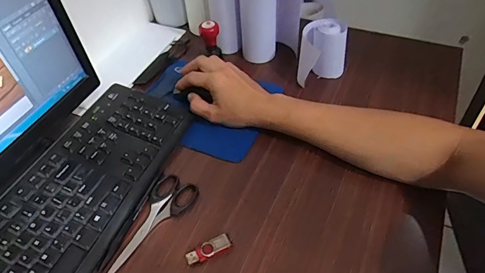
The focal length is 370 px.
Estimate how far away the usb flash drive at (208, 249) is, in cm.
42.3
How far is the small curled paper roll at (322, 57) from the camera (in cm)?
59.8
